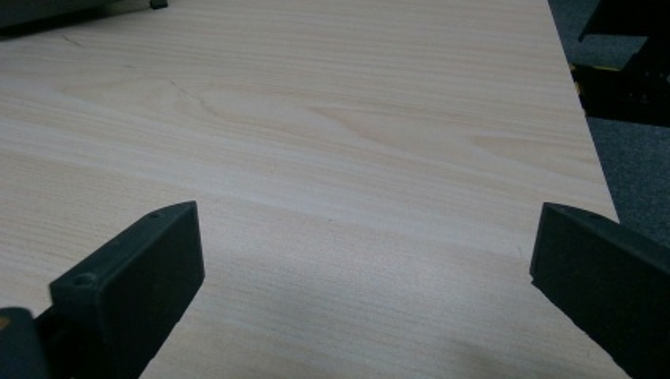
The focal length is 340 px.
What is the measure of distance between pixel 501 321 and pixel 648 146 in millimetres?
1355

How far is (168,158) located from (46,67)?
0.160m

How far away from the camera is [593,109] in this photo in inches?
44.22

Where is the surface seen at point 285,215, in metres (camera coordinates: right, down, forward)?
(-0.024, 0.012, 0.169)

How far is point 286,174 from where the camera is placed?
18.7 cm

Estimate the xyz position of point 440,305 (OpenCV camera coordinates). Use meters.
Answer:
(0.043, 0.047, 0.138)

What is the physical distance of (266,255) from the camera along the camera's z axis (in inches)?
6.08

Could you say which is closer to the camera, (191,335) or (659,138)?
(191,335)

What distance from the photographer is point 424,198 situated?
17.5 centimetres

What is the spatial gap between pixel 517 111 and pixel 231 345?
0.214 meters

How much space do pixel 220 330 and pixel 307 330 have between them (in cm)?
3.4

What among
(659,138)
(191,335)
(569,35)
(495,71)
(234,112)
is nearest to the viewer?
(191,335)

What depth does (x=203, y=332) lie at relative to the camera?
0.433ft

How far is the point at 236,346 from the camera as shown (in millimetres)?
129

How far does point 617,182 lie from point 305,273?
47.23 inches

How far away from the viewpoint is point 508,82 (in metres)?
0.243

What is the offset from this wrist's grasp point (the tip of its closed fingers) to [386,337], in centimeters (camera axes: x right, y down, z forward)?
(1.1, 4.8, 1.8)

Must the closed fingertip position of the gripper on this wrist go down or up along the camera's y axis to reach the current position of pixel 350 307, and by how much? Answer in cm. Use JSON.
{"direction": "down", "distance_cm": 3.9}

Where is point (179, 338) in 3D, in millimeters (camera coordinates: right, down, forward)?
(-59, 57, 130)

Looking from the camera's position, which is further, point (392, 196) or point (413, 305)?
point (392, 196)

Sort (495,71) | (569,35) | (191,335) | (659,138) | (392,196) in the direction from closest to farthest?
(191,335)
(392,196)
(495,71)
(659,138)
(569,35)

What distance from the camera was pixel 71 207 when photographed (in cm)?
17.3

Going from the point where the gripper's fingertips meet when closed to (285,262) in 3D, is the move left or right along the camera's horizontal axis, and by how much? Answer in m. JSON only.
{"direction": "left", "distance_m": 0.030}

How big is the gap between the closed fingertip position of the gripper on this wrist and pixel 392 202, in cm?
6.5

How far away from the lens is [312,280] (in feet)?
0.480

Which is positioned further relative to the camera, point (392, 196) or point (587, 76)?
point (587, 76)

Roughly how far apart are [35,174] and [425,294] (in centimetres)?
21.5
